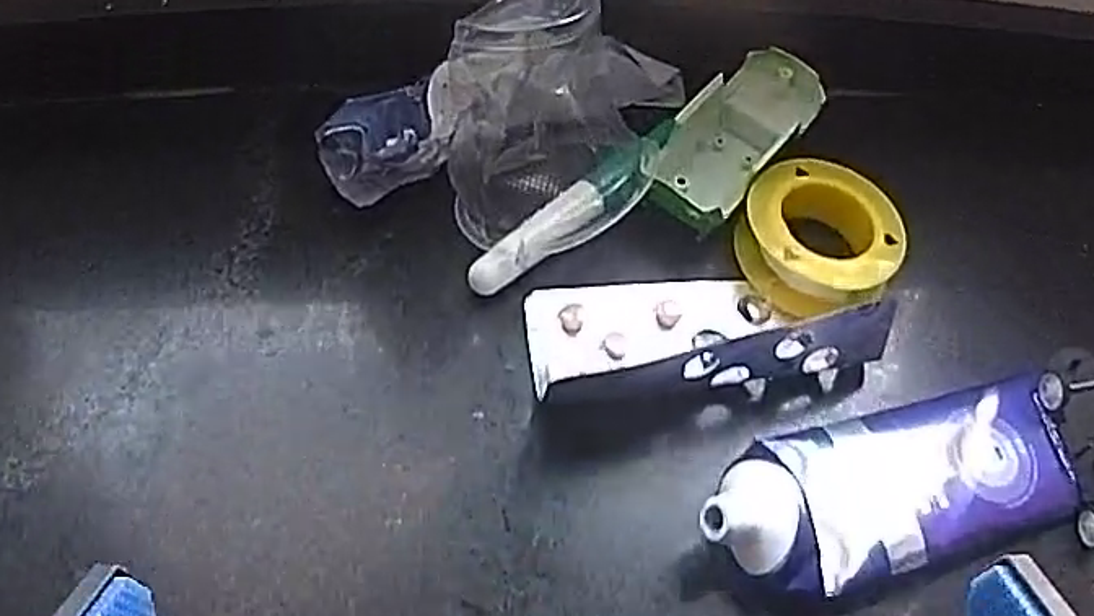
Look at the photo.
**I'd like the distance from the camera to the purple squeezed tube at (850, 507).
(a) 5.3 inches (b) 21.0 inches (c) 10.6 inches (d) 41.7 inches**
c

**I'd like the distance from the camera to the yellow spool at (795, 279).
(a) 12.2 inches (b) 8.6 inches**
a

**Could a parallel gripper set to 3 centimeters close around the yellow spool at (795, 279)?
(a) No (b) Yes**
a

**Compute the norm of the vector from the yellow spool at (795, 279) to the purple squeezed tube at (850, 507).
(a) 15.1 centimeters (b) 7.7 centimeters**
b

